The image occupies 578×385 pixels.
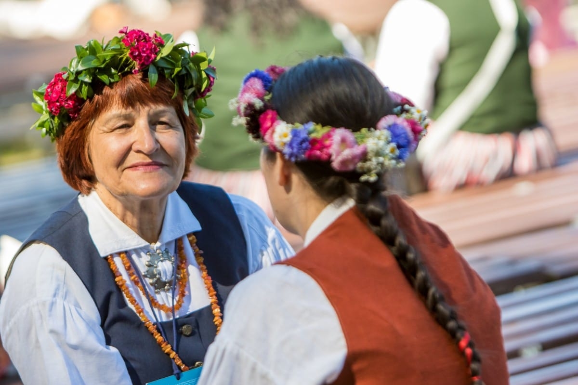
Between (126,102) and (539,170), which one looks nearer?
(126,102)

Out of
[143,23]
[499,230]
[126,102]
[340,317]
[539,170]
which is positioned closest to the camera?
[340,317]

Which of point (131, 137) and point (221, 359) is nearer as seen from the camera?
point (221, 359)

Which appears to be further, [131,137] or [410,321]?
[131,137]

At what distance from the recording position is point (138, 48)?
4.08 meters

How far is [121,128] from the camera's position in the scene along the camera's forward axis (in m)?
4.14

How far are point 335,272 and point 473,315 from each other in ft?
1.14

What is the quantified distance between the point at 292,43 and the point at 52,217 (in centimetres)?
461

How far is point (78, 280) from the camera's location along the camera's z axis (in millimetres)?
4012

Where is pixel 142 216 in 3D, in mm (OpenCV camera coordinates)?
(-390, 63, 4387)

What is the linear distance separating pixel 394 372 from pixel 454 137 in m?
6.24

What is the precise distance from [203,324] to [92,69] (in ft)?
2.46

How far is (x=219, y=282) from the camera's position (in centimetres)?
447

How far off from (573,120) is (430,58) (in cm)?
287

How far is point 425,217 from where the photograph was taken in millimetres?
8469

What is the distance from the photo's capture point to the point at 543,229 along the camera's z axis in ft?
25.5

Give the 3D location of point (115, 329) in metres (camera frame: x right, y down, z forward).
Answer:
(-0.43, 0.34, 4.06)

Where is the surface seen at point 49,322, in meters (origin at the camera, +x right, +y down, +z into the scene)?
(-0.56, 0.30, 3.85)

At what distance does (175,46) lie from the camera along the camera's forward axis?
4.28 m

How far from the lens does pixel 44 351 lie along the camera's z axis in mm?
3838

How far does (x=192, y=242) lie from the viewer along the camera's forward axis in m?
4.54

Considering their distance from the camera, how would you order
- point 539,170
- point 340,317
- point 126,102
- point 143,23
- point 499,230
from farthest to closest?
point 143,23 → point 539,170 → point 499,230 → point 126,102 → point 340,317

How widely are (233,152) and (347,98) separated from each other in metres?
5.76
